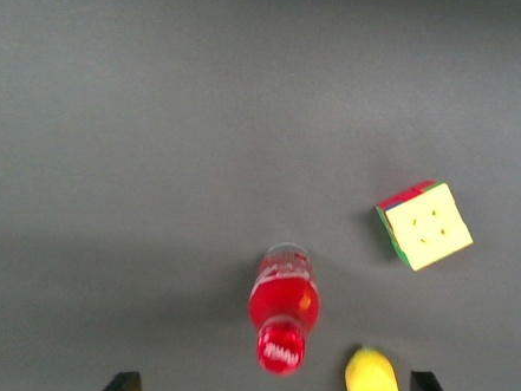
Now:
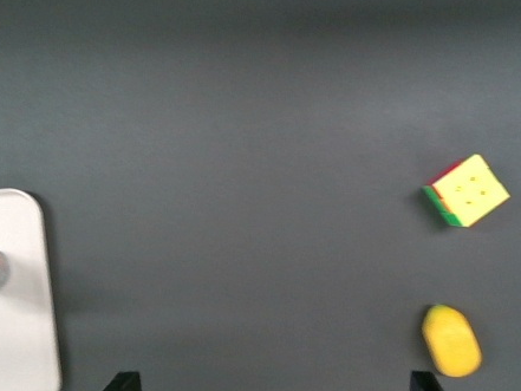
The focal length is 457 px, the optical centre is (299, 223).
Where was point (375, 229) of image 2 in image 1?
[309, 248]
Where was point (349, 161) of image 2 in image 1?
[291, 160]
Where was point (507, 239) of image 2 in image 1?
[462, 284]
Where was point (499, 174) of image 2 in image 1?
[465, 212]
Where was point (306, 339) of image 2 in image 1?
[208, 362]
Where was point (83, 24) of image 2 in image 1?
out of view
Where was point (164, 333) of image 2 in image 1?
[39, 329]
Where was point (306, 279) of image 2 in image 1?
[218, 293]
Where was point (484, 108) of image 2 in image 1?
[467, 124]
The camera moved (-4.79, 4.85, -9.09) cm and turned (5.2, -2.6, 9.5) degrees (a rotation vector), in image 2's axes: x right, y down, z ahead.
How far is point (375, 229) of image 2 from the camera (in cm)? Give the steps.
Same point in image 1: (309, 248)
Lens distortion: small
Corrected for the turn = (309, 248) rotated by (-5.2, 2.6, -9.5) degrees = (337, 286)
Parallax in y = 286 - 229 = 57 px
Pixels from centre = 286 - 223 = 63 px
Depth = (focal length * move down - pixels from centre * move ahead) / parallax = (457 * 4.85 - 63 * (-9.09)) / 57 = (2216.45 - (-572.67)) / 57 = 2789.12 / 57 = 48.9 cm
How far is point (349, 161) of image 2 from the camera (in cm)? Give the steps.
Same point in image 1: (291, 160)
Lens distortion: small
Corrected for the turn = (291, 160) rotated by (-5.2, 2.6, -9.5) degrees = (305, 202)
Parallax in x = 305 - 349 = -44 px
Pixels from centre = 305 - 299 = 6 px
Depth = (focal length * move right - pixels from centre * move ahead) / parallax = (457 * (-4.79) - 6 * (-9.09)) / (-44) = (-2189.03 - (-54.54)) / (-44) = -2134.49 / (-44) = 48.5 cm
